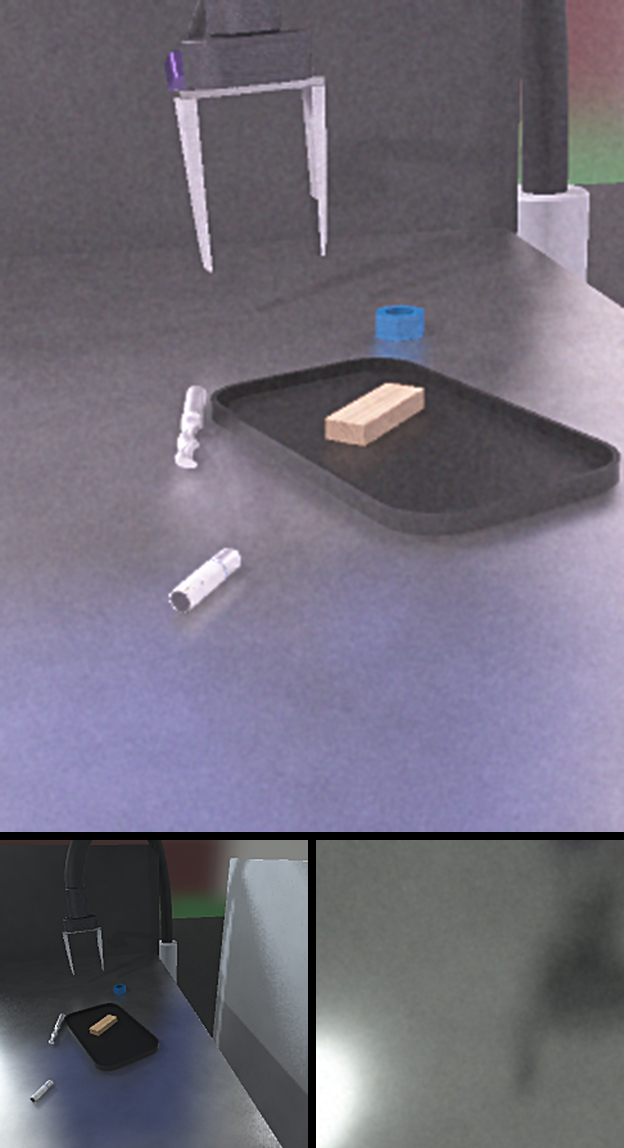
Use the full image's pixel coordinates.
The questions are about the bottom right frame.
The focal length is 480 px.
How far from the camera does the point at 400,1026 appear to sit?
18.5cm

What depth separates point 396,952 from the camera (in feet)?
0.57

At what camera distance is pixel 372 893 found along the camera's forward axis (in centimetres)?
17.0

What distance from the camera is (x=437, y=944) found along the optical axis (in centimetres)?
17.1
